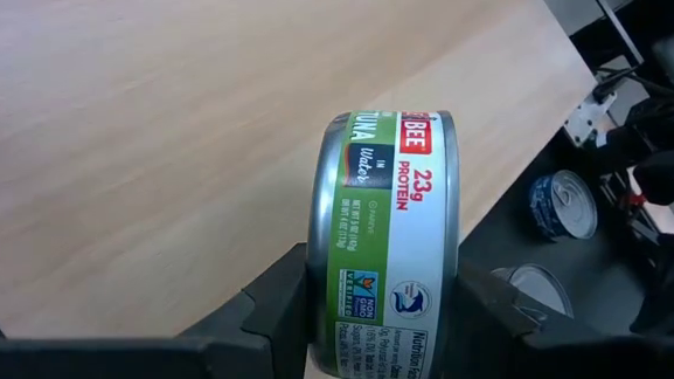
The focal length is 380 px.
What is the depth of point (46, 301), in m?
0.113
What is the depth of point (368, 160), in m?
0.087
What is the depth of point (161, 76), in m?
0.147
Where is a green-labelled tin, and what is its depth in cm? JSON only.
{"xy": [389, 242], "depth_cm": 8.1}
